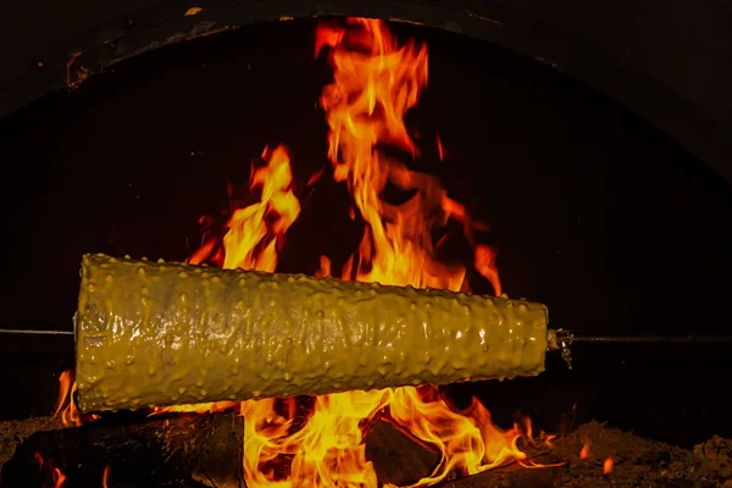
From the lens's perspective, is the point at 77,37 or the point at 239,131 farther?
the point at 239,131

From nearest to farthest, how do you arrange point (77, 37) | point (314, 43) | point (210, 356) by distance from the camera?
point (210, 356) → point (77, 37) → point (314, 43)

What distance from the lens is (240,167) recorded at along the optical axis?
2553mm

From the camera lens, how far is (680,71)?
2.31m

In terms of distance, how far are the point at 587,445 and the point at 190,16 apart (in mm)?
2578

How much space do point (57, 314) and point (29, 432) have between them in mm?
583

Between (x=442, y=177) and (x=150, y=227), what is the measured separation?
4.01ft

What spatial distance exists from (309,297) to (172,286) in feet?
1.04

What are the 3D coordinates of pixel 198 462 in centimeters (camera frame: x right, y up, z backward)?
(-63, -82, -238)

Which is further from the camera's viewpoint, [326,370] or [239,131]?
[239,131]

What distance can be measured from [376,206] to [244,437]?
1173mm

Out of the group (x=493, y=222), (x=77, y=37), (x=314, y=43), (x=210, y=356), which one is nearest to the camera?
(x=210, y=356)

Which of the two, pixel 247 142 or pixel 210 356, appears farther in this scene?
pixel 247 142

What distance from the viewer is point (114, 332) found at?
138cm

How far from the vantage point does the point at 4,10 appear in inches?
79.4

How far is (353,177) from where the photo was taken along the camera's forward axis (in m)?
2.69

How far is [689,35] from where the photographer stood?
2303 mm

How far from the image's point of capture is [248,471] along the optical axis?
274cm

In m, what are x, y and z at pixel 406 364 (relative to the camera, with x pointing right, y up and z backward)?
(0.10, -0.30, -1.57)

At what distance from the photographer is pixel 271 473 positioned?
279cm

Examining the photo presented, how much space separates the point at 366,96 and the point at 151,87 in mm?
814

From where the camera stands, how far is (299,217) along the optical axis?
2.73m

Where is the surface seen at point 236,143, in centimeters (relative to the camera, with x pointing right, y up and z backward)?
(-51, 40, -250)
